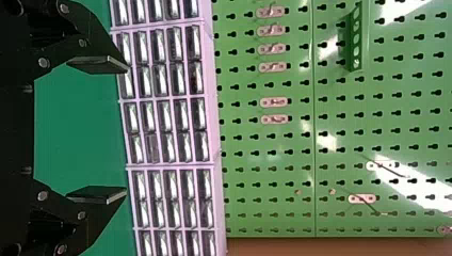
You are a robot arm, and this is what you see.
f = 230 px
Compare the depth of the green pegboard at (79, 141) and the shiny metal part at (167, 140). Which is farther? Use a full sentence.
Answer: Measured from the camera, the farther of the green pegboard at (79, 141) and the shiny metal part at (167, 140) is the shiny metal part.
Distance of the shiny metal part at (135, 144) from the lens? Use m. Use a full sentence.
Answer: The depth at the shiny metal part at (135, 144) is 0.566 m.
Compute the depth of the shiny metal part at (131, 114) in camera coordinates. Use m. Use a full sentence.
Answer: The z-distance from the camera to the shiny metal part at (131, 114) is 0.558 m.
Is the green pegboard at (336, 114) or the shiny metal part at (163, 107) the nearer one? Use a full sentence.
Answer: Depth-wise, of the green pegboard at (336, 114) and the shiny metal part at (163, 107), the nearer is the shiny metal part.
